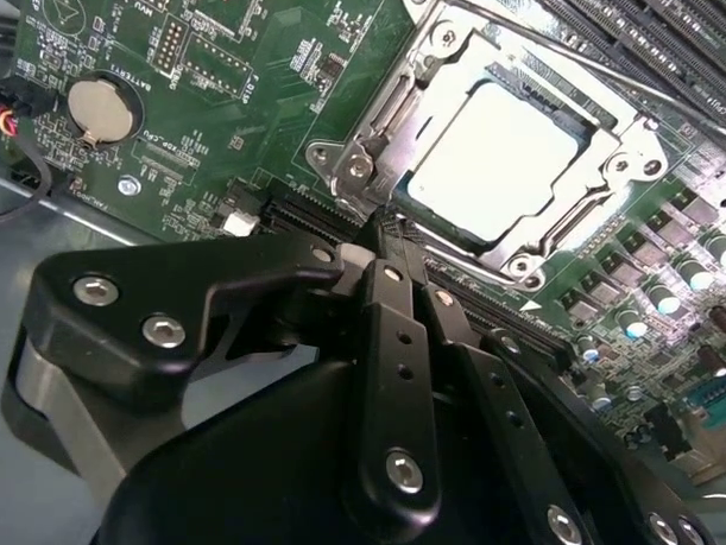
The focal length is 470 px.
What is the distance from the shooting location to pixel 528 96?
14.0cm

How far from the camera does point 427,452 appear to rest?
0.07m

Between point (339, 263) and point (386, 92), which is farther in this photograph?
point (386, 92)

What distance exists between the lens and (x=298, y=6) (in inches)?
5.17

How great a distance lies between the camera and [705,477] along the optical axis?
0.667 feet

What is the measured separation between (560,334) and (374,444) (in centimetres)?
15.5

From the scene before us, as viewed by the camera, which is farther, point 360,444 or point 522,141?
point 522,141

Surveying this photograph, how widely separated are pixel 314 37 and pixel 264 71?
1.8 cm

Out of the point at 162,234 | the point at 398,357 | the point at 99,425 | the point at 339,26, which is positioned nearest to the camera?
the point at 99,425

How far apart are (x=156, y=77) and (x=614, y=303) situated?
7.26 inches

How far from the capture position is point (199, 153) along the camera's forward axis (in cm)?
15.8

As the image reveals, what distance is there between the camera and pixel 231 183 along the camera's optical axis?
16.2cm

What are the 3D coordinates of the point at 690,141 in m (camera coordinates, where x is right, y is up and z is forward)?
(0.104, 0.041, 0.149)

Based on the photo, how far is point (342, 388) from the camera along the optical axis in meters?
0.08

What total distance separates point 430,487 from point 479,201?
0.11 meters

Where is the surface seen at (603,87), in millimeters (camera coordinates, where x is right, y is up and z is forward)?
(71, 55, 140)

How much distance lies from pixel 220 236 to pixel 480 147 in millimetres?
97

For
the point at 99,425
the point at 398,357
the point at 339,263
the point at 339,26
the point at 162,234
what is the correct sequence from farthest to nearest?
the point at 162,234 → the point at 339,26 → the point at 339,263 → the point at 398,357 → the point at 99,425

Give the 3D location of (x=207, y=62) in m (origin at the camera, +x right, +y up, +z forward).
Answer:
(-0.047, 0.064, 0.141)

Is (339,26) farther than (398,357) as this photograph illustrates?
Yes

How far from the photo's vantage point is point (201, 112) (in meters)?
0.15

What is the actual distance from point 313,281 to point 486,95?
0.08m

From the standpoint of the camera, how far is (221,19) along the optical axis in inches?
5.27
